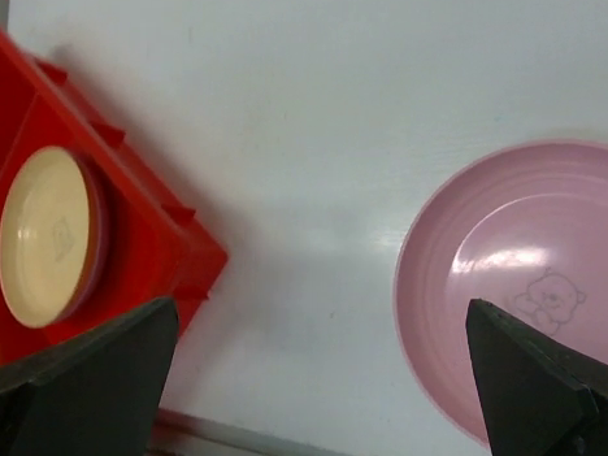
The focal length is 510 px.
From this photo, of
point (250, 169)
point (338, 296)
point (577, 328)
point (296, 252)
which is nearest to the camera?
point (577, 328)

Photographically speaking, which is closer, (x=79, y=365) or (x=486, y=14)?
(x=79, y=365)

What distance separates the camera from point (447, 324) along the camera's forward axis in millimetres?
355

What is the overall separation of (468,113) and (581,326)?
165mm

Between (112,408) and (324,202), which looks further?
(324,202)

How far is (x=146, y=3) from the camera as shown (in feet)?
1.910

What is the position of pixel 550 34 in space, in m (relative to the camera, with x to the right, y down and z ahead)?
(0.166, -0.131, 0.335)

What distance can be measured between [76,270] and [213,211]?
0.633 feet

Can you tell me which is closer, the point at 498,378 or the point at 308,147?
the point at 498,378

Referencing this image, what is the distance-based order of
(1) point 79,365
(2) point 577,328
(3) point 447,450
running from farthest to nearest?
(3) point 447,450, (2) point 577,328, (1) point 79,365

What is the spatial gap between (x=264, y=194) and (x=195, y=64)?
0.168 meters

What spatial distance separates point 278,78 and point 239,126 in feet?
0.190

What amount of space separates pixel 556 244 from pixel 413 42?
0.188 m

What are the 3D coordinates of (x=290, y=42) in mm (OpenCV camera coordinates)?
(-12, -165, 461)

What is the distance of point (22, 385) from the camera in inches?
3.33

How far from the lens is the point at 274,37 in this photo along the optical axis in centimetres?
47.2

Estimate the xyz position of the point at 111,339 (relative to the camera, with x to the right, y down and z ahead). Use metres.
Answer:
(-0.041, 0.024, 0.110)

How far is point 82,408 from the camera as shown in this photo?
0.321 feet

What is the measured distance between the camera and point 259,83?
0.477 m

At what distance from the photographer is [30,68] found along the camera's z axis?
0.558 m

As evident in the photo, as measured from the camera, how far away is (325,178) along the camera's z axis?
1.396 feet

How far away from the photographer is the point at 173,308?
0.500 feet

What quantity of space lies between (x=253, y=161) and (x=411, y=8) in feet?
0.609
